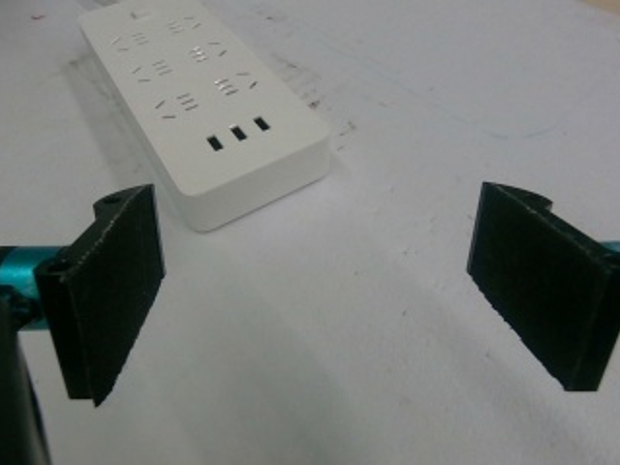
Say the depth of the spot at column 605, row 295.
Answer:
74 mm.
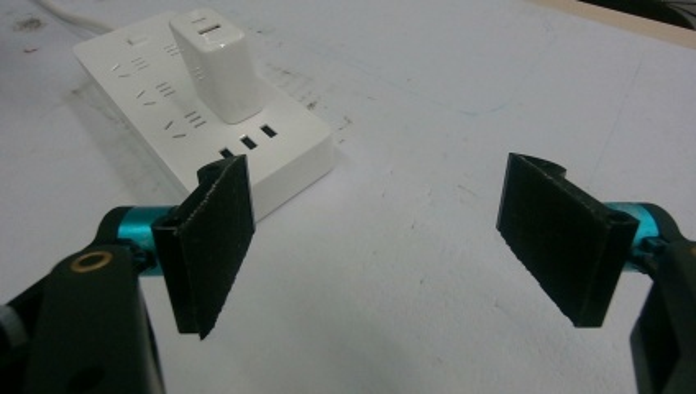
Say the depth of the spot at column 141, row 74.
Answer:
250 mm.
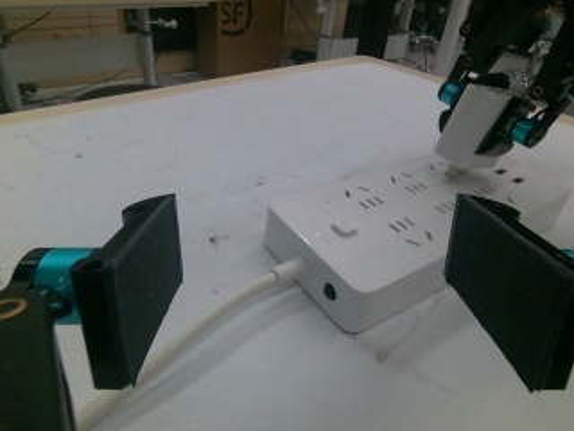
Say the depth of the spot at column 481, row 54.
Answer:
261 mm.
